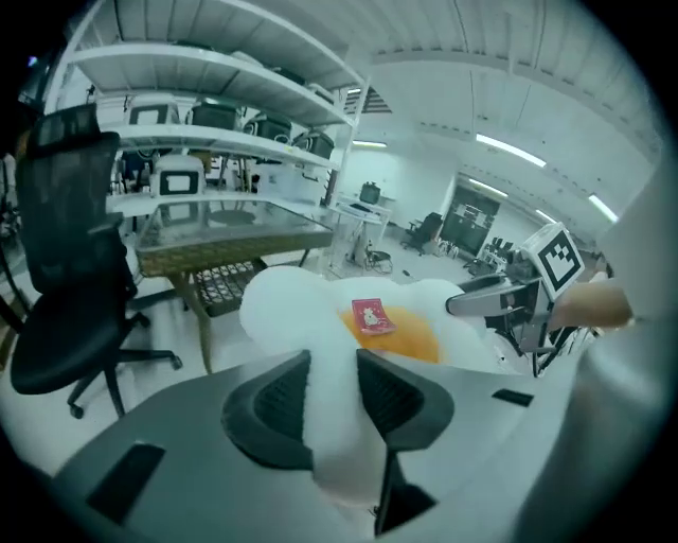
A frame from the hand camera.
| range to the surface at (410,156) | 146.2 in |
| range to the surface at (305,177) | 46.8 in |
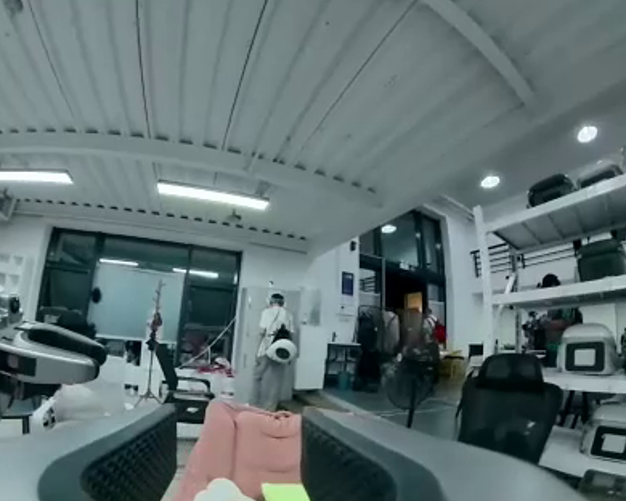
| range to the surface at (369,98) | 72.3 in |
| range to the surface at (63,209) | 105.7 in |
